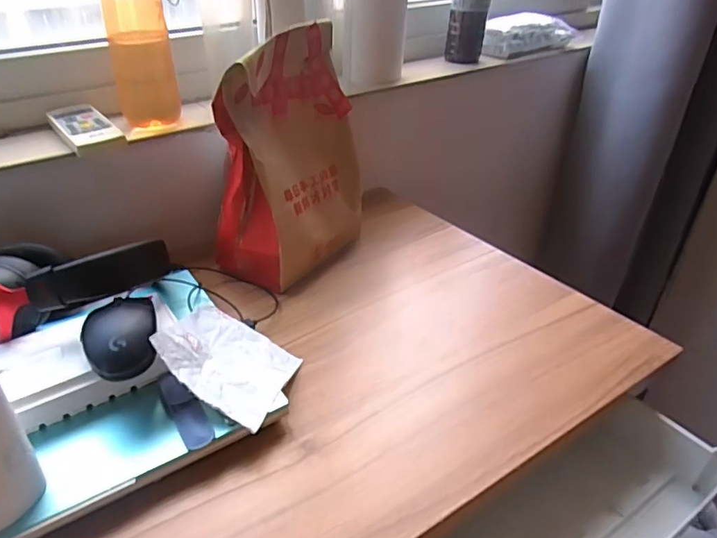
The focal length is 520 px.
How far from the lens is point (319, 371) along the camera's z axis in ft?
1.679

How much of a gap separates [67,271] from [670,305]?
1.281 m

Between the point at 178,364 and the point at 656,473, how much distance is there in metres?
0.451

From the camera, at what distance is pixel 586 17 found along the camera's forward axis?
1.162 m

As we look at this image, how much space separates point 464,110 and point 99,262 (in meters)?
0.693

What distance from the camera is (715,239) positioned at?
1183 millimetres

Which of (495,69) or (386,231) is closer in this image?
(386,231)

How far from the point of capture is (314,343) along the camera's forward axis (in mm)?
547

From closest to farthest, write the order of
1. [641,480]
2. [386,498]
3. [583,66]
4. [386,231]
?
1. [386,498]
2. [641,480]
3. [386,231]
4. [583,66]

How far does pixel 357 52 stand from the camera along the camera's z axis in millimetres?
752

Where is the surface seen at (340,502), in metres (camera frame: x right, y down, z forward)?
(-0.015, 0.180, 0.396)

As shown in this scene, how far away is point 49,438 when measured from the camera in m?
0.407

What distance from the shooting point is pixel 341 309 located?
0.605m

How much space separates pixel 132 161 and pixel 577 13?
1.025 m

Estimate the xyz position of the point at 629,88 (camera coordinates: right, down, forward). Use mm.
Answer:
(464, -312, 950)

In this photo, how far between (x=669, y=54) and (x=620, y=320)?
54.3 cm

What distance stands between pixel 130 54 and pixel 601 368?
599mm

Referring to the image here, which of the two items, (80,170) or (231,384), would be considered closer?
(231,384)

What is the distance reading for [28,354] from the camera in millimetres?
442

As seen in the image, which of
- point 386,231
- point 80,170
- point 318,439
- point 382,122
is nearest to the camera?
point 318,439

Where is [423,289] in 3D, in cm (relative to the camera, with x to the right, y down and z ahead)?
(7.7, 2.5, 64.0)

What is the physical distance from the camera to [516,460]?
0.430 meters

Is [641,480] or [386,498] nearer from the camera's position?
[386,498]
